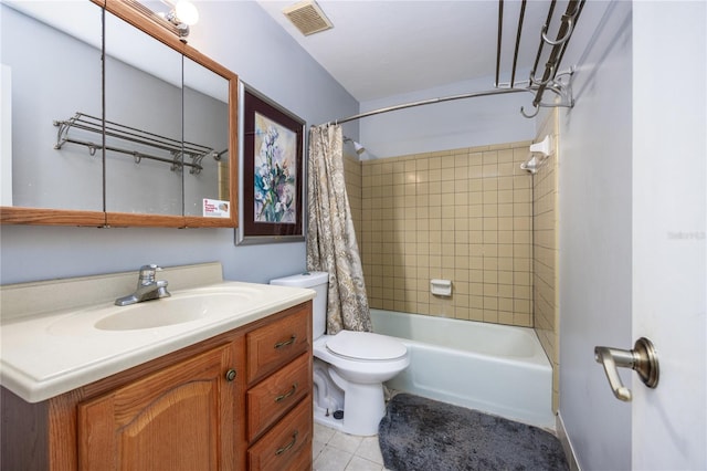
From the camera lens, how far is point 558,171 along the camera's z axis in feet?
4.93

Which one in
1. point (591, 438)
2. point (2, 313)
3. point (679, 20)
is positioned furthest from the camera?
point (591, 438)

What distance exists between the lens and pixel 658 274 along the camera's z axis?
38 centimetres

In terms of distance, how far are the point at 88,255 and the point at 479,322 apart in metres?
2.48

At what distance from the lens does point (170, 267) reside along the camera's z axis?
3.73 feet

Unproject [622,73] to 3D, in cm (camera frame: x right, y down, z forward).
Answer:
(80, -48, 83)

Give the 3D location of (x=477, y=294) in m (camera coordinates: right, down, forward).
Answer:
(1.05, 0.50, 2.36)

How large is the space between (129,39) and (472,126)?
2292 mm

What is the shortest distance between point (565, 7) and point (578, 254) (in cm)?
127

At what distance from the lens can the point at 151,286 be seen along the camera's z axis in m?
0.97

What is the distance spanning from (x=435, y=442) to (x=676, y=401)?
1.42 meters

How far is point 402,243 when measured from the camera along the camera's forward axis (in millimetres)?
2652

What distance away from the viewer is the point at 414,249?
2.60 metres

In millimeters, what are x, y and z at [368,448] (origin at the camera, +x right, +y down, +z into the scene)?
(78, 1114, 1468)

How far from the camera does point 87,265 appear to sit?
91cm

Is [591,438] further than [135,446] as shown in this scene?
Yes

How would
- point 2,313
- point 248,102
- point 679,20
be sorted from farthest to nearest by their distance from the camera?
1. point 248,102
2. point 2,313
3. point 679,20

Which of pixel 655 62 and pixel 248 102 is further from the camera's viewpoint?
pixel 248 102

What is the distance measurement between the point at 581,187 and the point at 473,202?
1200 millimetres

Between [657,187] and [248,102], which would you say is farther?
[248,102]

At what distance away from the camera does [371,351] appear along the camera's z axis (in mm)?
1563

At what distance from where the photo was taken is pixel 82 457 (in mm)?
504

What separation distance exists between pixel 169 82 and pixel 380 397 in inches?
72.8
